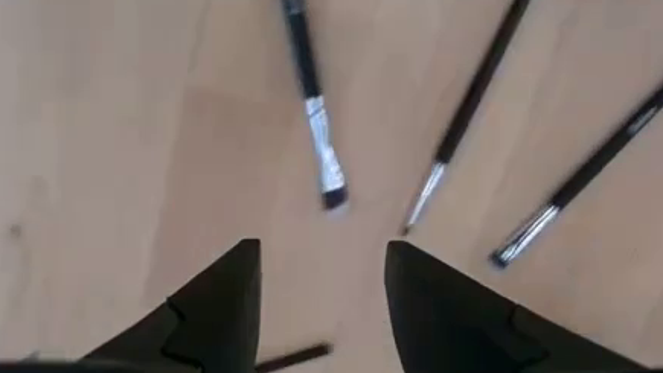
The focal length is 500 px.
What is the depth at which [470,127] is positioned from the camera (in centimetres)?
21.5

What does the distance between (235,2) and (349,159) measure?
0.262 feet

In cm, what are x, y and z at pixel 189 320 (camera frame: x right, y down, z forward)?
(-2.0, 1.9, 6.7)

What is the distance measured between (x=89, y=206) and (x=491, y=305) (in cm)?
19.1

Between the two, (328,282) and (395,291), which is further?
(328,282)

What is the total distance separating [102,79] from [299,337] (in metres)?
0.149

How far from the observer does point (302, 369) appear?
0.247 metres

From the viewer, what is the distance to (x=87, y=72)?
0.643ft

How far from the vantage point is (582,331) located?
25.0 cm

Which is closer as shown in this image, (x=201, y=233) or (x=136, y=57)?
(x=136, y=57)

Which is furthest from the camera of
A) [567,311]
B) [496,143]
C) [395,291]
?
[567,311]

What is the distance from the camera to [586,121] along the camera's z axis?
217mm

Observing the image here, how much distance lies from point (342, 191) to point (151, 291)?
10.3 centimetres

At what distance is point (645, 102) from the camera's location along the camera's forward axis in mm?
217

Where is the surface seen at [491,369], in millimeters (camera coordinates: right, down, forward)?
(20, 24, 66)

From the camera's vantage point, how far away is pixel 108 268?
22.4 cm

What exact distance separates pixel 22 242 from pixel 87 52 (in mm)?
96

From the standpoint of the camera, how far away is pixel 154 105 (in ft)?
0.664

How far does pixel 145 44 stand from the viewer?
0.638 feet

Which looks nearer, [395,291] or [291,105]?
[395,291]

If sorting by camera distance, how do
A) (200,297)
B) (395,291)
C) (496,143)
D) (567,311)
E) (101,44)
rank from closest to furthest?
(200,297) < (395,291) < (101,44) < (496,143) < (567,311)

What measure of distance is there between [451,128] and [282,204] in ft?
0.260

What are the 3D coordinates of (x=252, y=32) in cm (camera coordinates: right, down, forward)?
(-3.2, -6.2, 19.6)
